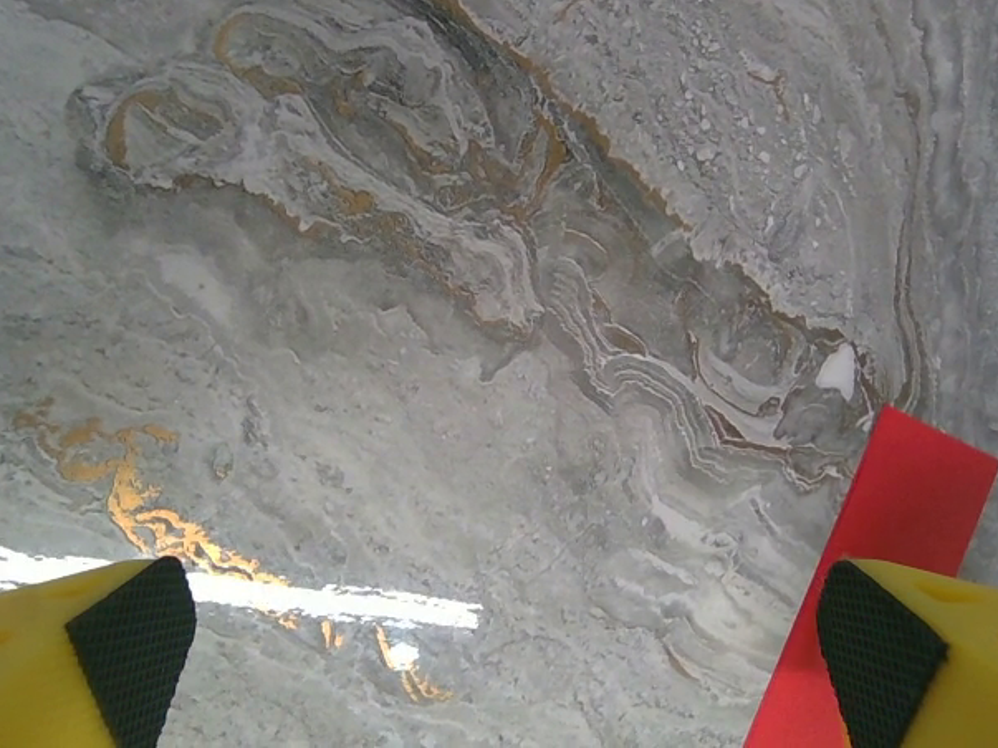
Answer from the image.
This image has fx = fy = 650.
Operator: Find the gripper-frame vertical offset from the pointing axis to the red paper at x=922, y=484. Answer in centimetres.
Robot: Move 8.7 centimetres down.
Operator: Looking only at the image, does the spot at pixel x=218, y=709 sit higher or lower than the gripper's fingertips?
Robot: In the image, the spot at pixel x=218, y=709 appears lower than the gripper's fingertips.
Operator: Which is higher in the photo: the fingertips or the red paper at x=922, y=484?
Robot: The red paper at x=922, y=484 is higher in the photo.
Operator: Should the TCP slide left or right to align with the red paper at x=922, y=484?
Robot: The red paper at x=922, y=484? right.
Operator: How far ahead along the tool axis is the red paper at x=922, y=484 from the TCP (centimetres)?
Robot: Approximately 14.2 centimetres.
